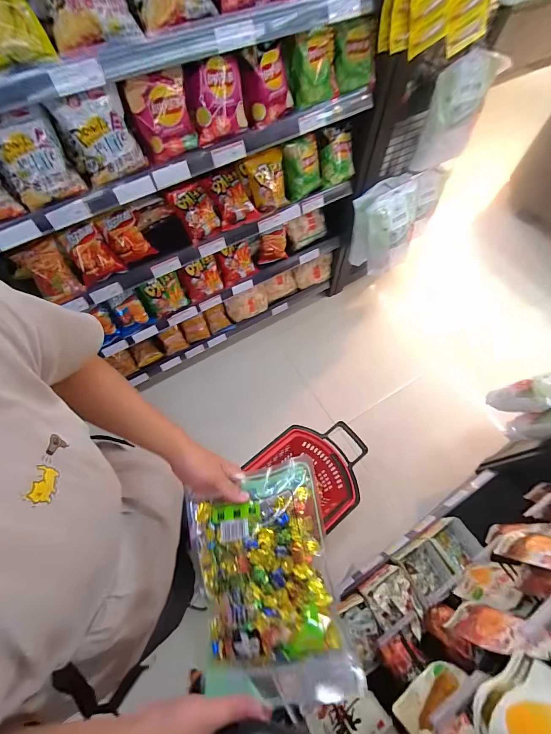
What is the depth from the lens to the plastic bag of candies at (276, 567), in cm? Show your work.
Opposite edges: (245, 474), (304, 707)
Real size parallel to the image plane ≈ 31.4 cm
Size in pixels = √((304 - 245)² + (707 - 474)²) = 240 px
Focal length ≈ 330 px
Distance from the camera = focal length × real size / size in pixels = 330 × 31.4 / 240 = 43.2 cm
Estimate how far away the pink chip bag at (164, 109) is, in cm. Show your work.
Opposite edges: (150, 73), (173, 159)
Real size parallel to the image plane ≈ 22.5 cm
Size in pixels = √((173 - 150)² + (159 - 73)²) = 89 px
Distance from the camera = focal length × real size / size in pixels = 330 × 22.5 / 89 = 83.4 cm
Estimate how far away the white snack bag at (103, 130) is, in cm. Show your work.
Opposite edges: (79, 93), (117, 180)
Real size parallel to the image plane ≈ 22.8 cm
Size in pixels = √((117 - 79)² + (180 - 93)²) = 95 px
Distance from the camera = focal length × real size / size in pixels = 330 × 22.8 / 95 = 79.2 cm
